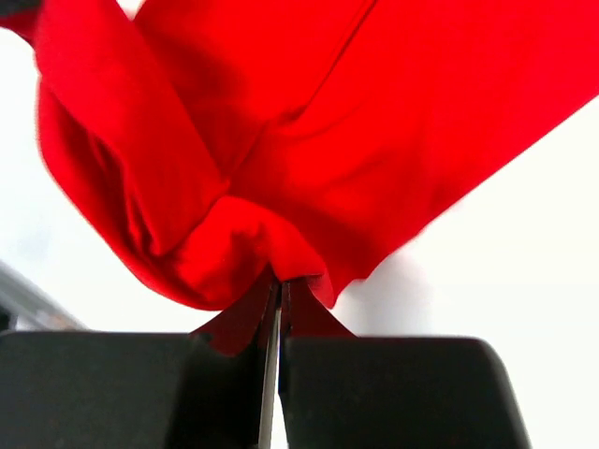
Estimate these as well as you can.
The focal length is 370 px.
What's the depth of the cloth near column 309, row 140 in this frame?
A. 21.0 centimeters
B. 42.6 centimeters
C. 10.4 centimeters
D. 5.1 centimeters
A. 21.0 centimeters
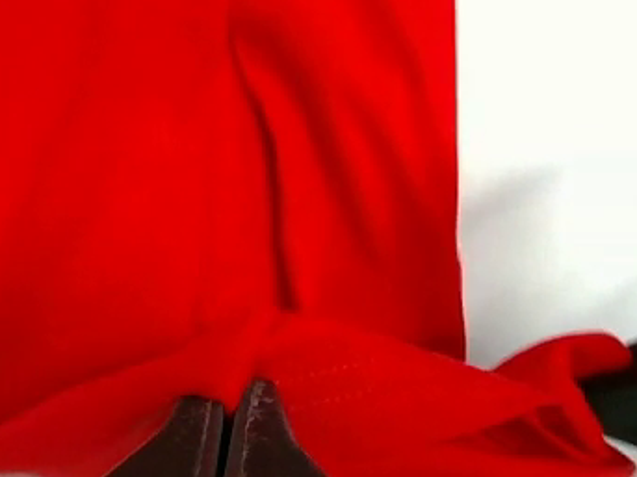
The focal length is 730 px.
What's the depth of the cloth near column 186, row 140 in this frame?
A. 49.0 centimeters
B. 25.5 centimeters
B. 25.5 centimeters
